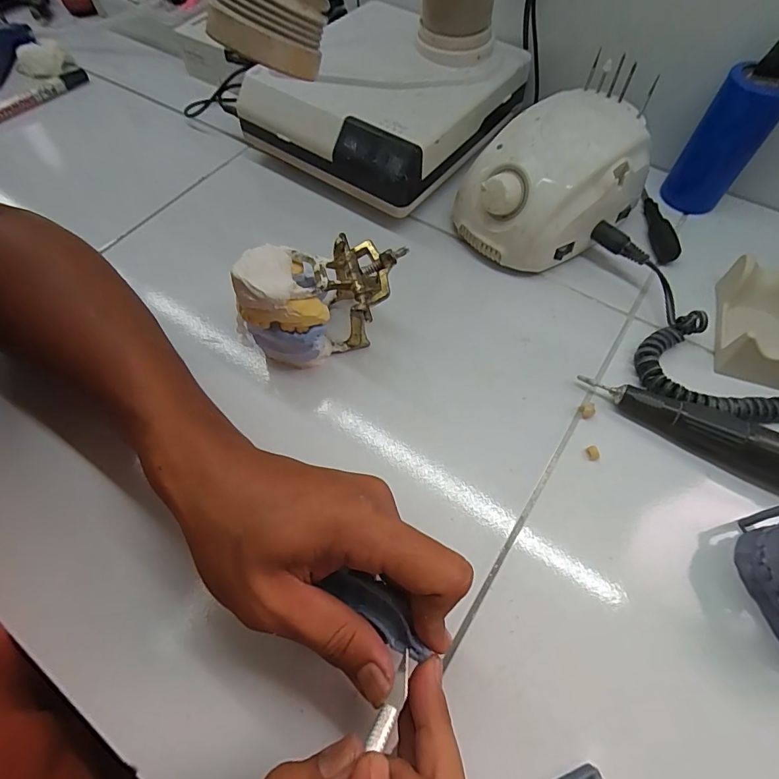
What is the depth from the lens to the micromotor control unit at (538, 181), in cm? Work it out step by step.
Edges: (475, 250), (636, 107)
Physical size across the line of sight ≈ 17.4 cm
Size in pixels = sqrt((636 - 475)^2 + (250 - 107)^2) = 215 px
Focal length ≈ 440 px
Depth = focal length * physical size / size in pixels = 440 * 17.4 / 215 = 35.6 cm
